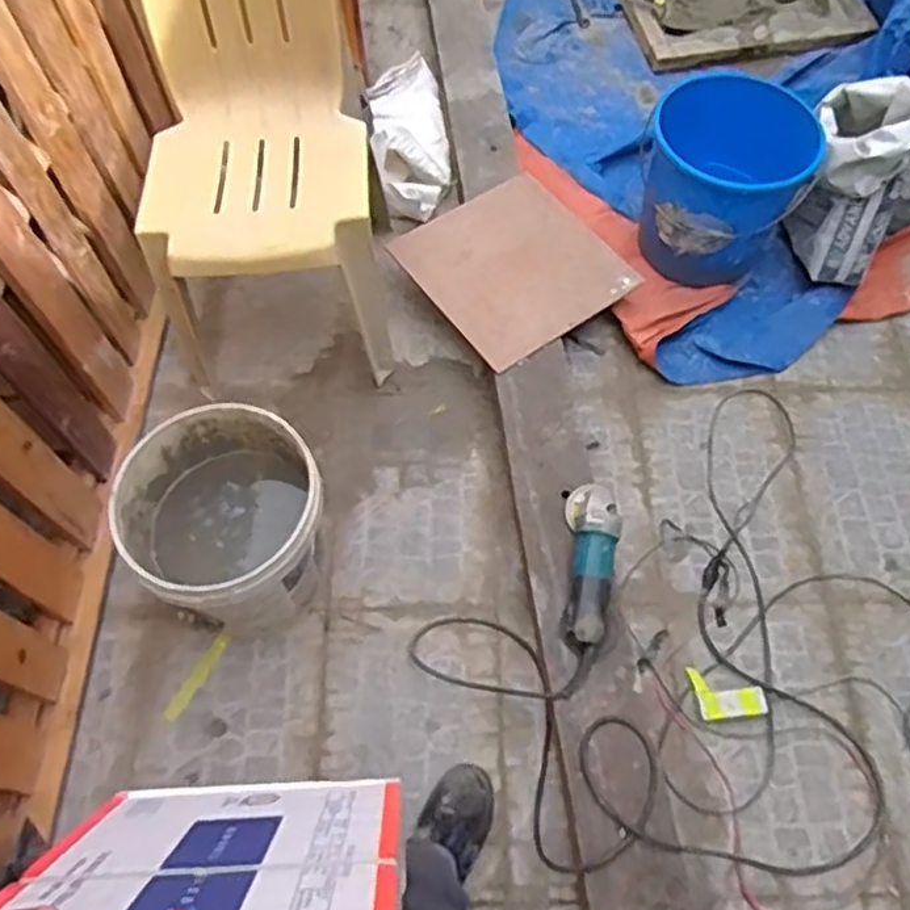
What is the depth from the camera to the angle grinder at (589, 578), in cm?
136.0
